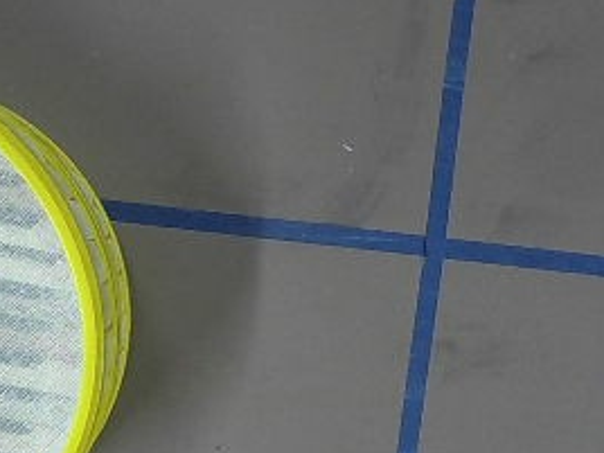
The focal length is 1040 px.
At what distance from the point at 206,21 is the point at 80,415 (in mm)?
207

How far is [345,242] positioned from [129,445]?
5.67 inches

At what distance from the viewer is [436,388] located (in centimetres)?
50.7

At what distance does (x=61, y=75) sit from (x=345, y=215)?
15.0 centimetres

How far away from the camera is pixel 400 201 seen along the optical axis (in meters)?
0.504

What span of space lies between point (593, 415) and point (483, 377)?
0.058m

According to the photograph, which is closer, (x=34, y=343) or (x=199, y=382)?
(x=34, y=343)

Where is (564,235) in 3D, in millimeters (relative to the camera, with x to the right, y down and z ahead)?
(127, 5, 509)

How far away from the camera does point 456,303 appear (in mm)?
506

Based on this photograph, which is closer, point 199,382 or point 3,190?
point 3,190

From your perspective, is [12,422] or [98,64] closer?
[12,422]

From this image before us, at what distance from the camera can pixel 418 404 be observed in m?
0.506

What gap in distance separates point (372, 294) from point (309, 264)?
0.034 m

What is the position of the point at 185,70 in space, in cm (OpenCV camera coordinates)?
(-5.5, -7.3, 49.7)

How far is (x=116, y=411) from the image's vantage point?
0.498 metres

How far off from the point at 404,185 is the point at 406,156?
0.55 inches

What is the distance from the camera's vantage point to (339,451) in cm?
50.5

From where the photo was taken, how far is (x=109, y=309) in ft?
1.369

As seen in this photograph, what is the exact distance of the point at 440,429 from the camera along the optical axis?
507 mm

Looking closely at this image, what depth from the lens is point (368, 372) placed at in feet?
1.656

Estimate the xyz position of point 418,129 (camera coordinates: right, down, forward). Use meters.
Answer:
(0.055, -0.046, 0.504)
